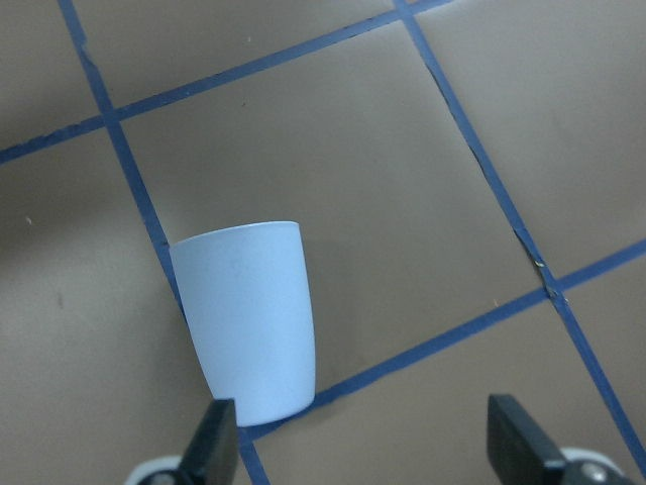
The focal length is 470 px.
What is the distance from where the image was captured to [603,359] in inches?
13.03

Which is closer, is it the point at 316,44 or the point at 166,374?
the point at 166,374

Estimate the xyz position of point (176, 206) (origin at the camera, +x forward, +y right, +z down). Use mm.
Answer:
(327, -104, -26)

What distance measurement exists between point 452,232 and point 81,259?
0.26 meters

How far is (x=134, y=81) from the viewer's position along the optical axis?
343 millimetres

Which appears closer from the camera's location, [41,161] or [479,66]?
[41,161]

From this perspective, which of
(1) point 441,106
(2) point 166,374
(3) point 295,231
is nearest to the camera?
(3) point 295,231

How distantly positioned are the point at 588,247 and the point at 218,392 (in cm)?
28.1

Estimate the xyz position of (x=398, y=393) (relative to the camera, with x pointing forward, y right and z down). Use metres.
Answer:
(0.315, 0.049, 0.100)

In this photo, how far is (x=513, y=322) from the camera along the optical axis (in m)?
0.33

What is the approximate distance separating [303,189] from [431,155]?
0.329 ft

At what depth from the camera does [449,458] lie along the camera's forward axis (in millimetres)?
309

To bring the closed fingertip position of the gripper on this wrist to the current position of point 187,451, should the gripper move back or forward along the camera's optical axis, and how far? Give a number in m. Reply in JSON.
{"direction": "back", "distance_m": 0.041}

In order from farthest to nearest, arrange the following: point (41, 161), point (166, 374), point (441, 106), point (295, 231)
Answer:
1. point (441, 106)
2. point (41, 161)
3. point (166, 374)
4. point (295, 231)

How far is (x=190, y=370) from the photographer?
307mm

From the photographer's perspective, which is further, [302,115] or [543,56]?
[543,56]

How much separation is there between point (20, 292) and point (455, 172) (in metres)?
0.31

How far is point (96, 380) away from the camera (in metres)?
0.30

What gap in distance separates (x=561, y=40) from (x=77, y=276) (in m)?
0.41

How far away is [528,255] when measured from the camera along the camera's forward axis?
13.46 inches

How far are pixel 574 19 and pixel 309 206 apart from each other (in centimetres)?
27.5

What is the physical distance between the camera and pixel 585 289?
34.0 cm

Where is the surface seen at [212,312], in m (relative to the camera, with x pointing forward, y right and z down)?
(0.253, -0.060, 0.037)

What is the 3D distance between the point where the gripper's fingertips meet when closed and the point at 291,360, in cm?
9.8

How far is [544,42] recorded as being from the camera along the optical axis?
0.38 metres

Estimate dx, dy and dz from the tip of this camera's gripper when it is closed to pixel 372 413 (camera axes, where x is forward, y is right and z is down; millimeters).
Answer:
(150, 20, 55)

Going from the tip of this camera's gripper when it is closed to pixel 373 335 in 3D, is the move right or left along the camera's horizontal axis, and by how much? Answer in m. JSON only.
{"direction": "right", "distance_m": 0.022}
